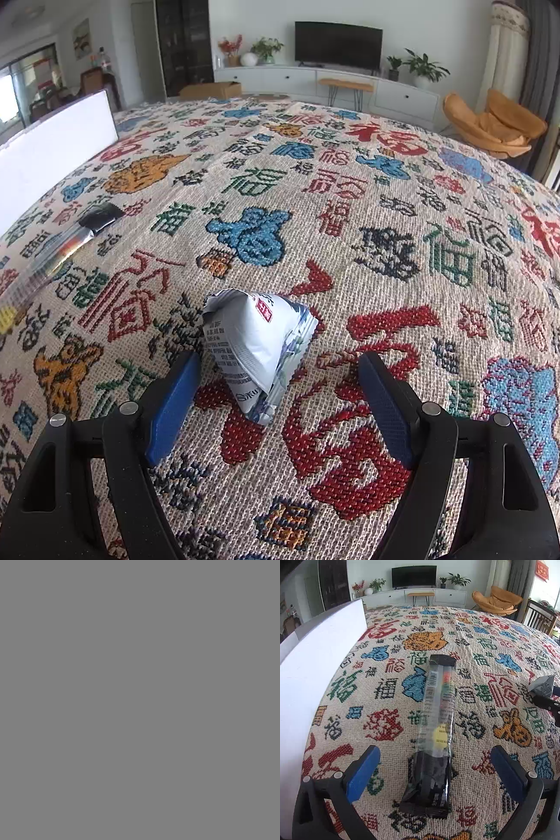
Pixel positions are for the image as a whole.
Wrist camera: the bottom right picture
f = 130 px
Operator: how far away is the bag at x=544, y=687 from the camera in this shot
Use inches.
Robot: Measured from the camera, the bag at x=544, y=687 is 5.5 inches away.
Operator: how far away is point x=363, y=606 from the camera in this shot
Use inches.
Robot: Measured from the camera, point x=363, y=606 is 10.5 inches away.
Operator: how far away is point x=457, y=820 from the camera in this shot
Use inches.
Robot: Measured from the camera, point x=457, y=820 is 3.2 inches away.
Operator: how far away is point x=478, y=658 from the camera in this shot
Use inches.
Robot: Measured from the camera, point x=478, y=658 is 8.7 inches away.
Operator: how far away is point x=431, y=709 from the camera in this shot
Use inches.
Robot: Measured from the camera, point x=431, y=709 is 5.8 inches away.
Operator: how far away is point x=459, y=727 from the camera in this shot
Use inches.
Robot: Measured from the camera, point x=459, y=727 is 5.6 inches away.
